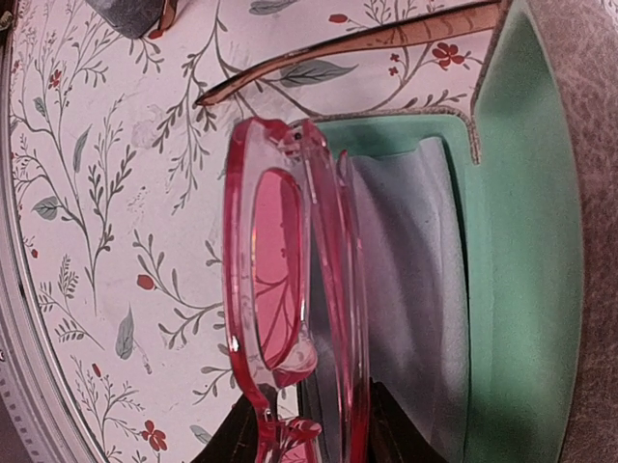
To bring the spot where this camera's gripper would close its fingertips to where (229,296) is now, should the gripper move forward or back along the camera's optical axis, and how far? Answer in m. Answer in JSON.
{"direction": "back", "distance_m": 0.034}

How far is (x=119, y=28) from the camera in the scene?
13.2 cm

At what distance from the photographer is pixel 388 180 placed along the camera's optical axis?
0.111 m

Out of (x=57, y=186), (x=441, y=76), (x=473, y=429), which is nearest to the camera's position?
(x=473, y=429)

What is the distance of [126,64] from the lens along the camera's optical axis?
14.9 cm

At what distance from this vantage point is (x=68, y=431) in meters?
0.154

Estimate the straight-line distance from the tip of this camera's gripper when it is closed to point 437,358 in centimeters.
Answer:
4.6

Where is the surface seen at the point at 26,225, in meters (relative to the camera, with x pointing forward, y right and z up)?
(0.164, -0.190, 0.003)

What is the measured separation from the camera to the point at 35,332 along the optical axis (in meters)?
0.160

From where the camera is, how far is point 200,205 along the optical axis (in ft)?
0.440

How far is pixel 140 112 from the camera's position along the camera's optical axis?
144 millimetres

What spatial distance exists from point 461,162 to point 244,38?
0.110 meters

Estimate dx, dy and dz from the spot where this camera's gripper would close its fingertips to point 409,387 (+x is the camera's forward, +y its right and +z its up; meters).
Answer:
(0.015, 0.035, -0.006)

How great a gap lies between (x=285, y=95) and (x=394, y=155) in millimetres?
52

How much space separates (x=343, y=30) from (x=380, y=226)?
86mm

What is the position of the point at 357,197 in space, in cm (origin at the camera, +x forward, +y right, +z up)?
(11.4, 1.7, 1.1)

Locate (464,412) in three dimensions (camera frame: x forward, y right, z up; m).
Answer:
(0.095, 0.055, -0.065)

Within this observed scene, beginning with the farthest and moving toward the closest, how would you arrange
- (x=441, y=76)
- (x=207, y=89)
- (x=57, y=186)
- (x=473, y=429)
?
(x=57, y=186) > (x=207, y=89) > (x=441, y=76) > (x=473, y=429)

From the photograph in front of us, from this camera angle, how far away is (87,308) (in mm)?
148

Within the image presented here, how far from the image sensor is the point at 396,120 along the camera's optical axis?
0.104 metres

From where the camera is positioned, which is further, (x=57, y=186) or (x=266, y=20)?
(x=57, y=186)

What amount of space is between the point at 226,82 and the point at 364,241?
0.294ft

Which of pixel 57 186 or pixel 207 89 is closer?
pixel 207 89

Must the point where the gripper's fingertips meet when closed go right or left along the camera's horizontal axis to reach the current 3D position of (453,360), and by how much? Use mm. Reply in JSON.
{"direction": "right", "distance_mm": 48}

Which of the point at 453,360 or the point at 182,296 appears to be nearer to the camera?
the point at 453,360

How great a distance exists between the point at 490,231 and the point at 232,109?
111mm
